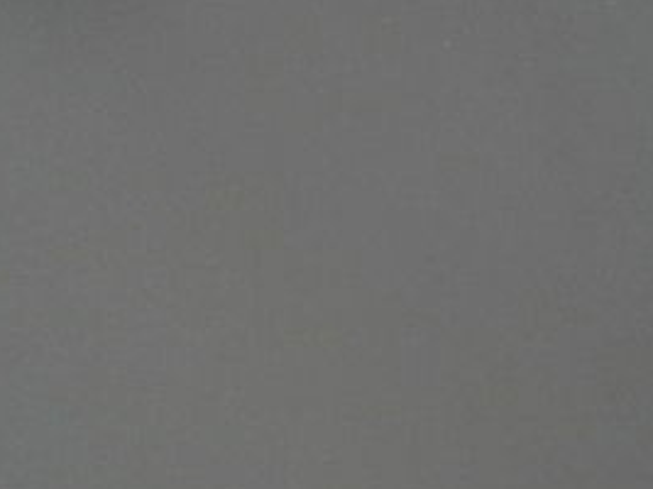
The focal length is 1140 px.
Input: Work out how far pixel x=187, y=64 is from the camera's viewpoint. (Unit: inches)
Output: Its depth is about 16.3in.
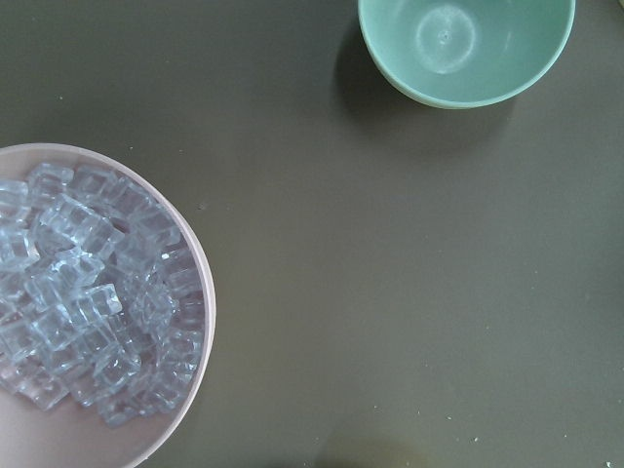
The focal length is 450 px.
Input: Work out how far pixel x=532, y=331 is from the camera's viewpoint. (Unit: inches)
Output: Its depth is about 13.1in.
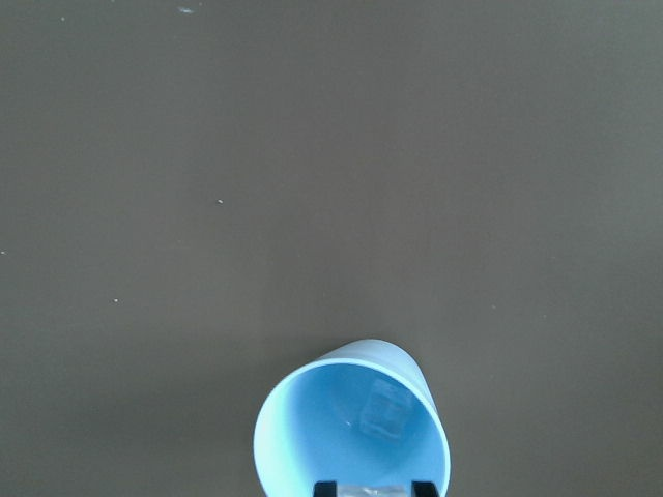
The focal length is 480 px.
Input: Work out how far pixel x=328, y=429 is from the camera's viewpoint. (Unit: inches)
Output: Its depth is about 10.1in.
